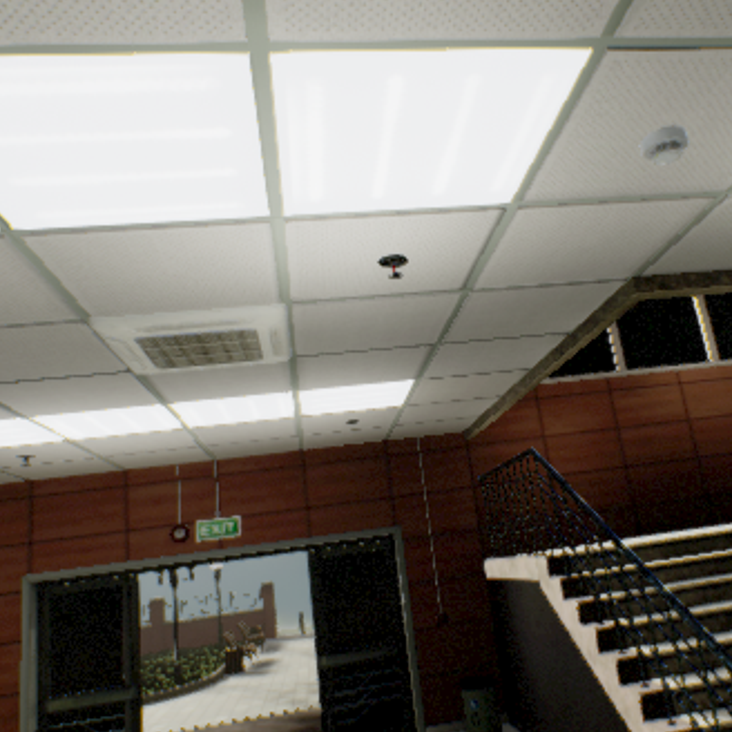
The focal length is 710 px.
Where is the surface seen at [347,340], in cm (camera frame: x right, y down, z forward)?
(-10, -17, 461)

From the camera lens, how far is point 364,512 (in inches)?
336

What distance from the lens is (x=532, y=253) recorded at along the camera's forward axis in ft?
11.6

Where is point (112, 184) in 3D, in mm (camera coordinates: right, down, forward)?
(-866, -636, 2549)

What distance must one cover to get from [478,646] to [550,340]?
457 centimetres

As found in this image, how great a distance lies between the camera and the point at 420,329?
4550mm

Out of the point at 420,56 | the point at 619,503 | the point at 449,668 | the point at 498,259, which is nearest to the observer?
the point at 420,56

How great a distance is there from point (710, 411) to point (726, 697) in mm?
5321

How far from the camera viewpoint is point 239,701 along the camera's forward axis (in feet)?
52.0

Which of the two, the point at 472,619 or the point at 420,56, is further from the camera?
the point at 472,619

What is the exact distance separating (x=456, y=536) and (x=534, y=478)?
122 centimetres

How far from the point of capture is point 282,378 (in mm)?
5341

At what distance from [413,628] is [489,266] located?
5768 millimetres

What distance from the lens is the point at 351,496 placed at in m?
8.58

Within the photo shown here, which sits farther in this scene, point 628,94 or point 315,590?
point 315,590

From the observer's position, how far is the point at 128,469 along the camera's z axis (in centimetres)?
851

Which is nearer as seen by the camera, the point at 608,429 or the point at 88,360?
the point at 88,360

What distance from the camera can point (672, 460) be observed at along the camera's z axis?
8934 millimetres

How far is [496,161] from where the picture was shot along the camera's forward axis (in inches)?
104

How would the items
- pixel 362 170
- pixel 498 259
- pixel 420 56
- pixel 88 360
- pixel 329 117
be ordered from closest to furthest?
pixel 420 56, pixel 329 117, pixel 362 170, pixel 498 259, pixel 88 360

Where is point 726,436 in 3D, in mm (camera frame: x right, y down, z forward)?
(4781, 920, 9068)

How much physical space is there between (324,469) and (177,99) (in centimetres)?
682

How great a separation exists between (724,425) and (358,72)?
866cm
